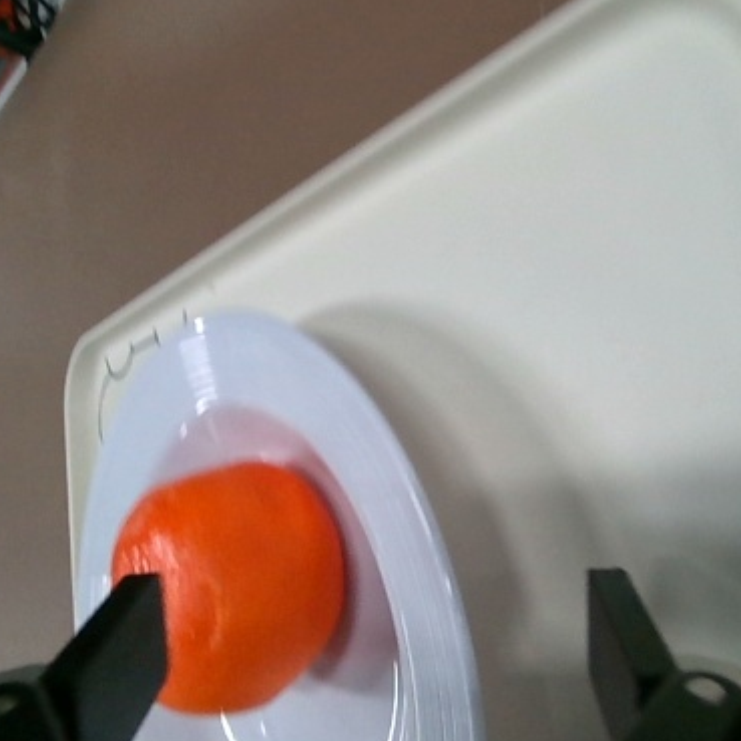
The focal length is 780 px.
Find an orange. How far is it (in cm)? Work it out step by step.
Position in the image: (243, 547)
Edges: (195, 475), (279, 692)
Size in pixels = √((279 - 195)² + (692 - 475)²) = 233 px
Physical size ≈ 6.8 cm
Distance from the camera = focal length · physical size / size in pixels = 780 · 6.8 / 233 = 22.8 cm
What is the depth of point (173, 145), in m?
0.367
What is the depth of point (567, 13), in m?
0.192
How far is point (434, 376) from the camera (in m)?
0.228
